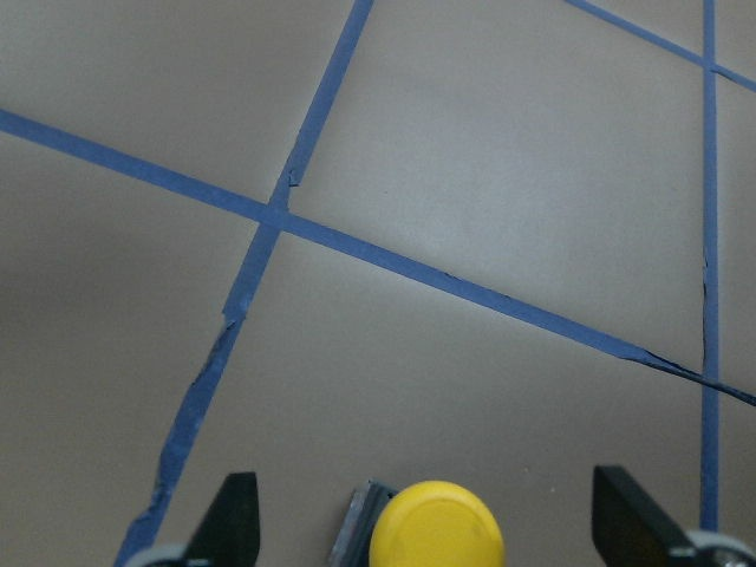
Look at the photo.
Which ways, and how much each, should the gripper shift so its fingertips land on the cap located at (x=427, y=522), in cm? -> 0 centimeters right, 1 centimeter down, 1 centimeter back
